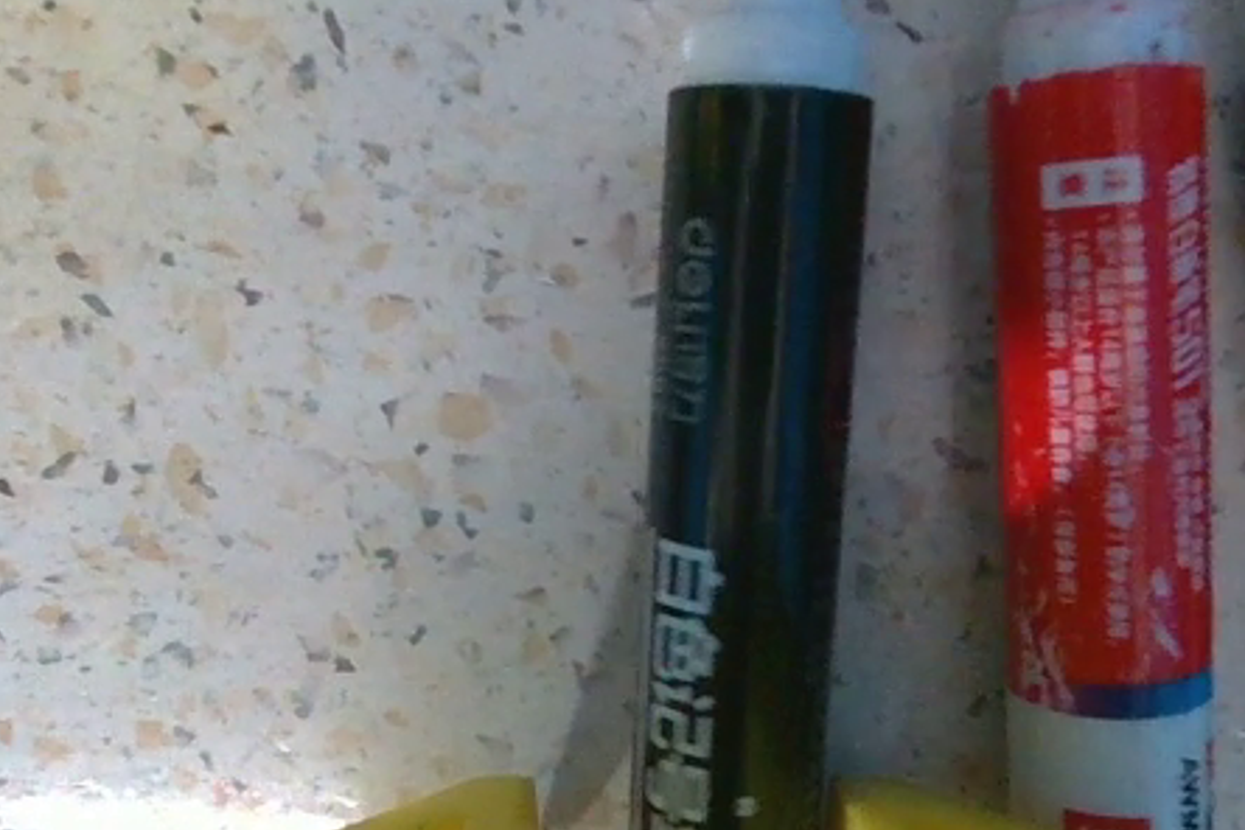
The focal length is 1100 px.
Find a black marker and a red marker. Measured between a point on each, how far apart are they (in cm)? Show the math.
Black marker: at (769, 113), depth ~ 7.1 cm
Red marker: at (1100, 99), depth ~ 7.2 cm
Gap across the image ~ 2.2 cm
Depth gap = 7.2 - 7.1 = 0.1 cm
Total distance = sqrt(gap across the image**2 + depth gap**2) = sqrt(2.2**2 + 0.1**2) = 2.2 cm
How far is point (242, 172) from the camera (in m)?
0.088
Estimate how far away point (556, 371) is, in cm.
9.0
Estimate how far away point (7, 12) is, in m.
0.086
